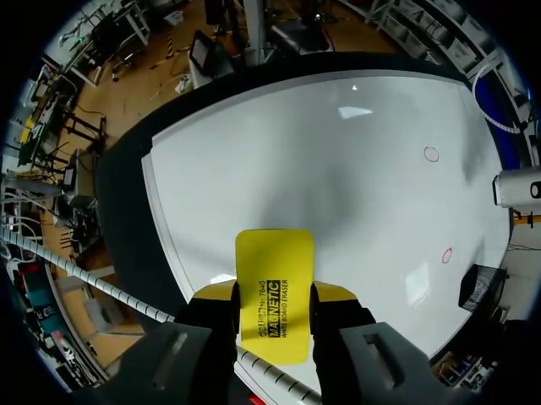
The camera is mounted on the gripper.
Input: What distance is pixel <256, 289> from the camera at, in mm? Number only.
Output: 92
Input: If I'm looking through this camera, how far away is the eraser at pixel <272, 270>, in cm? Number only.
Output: 9.4
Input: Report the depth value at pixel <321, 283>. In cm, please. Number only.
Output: 9.4
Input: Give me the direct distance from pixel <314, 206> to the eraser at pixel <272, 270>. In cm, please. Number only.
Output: 10.1
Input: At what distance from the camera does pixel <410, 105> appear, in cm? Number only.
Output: 18.6
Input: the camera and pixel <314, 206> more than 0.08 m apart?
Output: Yes.
